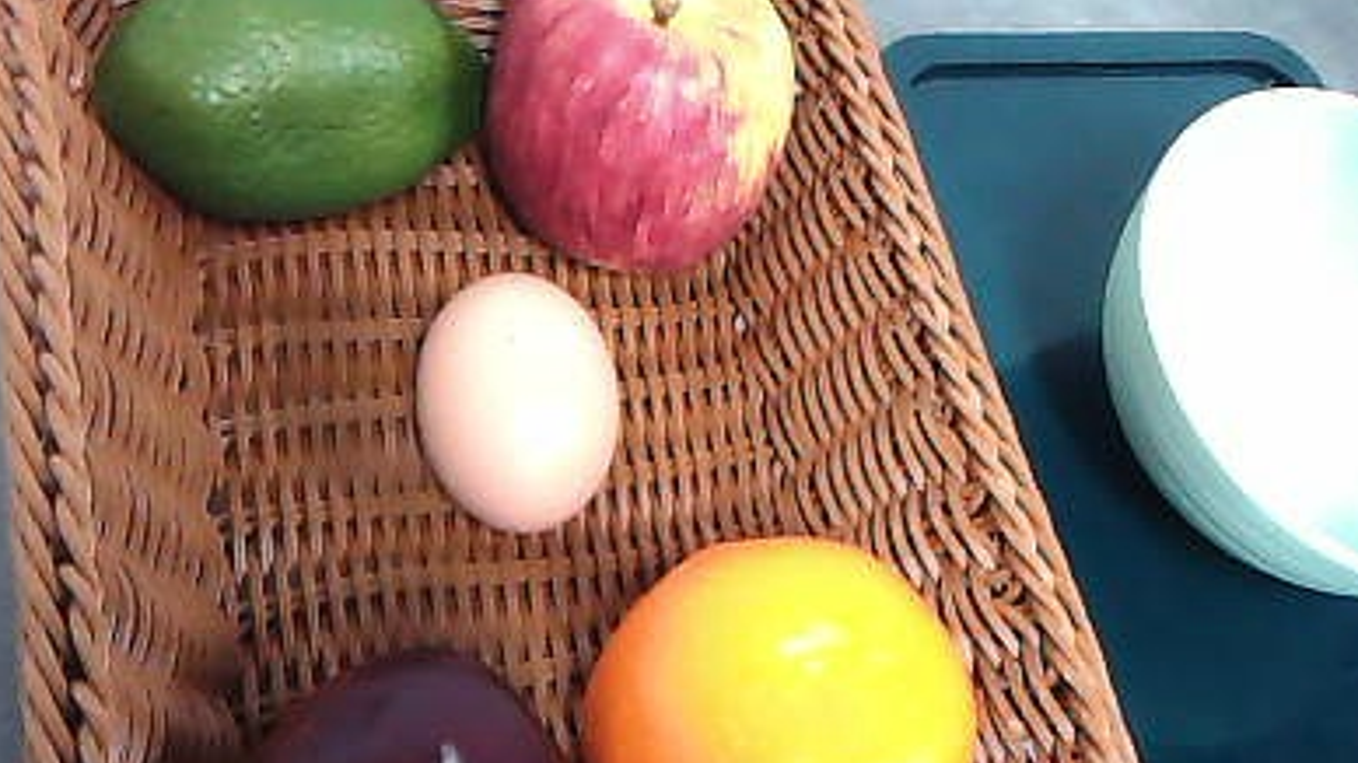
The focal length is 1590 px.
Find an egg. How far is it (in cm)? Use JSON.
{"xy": [519, 400], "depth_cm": 33.6}
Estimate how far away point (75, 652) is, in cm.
27.2
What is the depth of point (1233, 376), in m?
0.46
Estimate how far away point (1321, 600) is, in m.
0.44
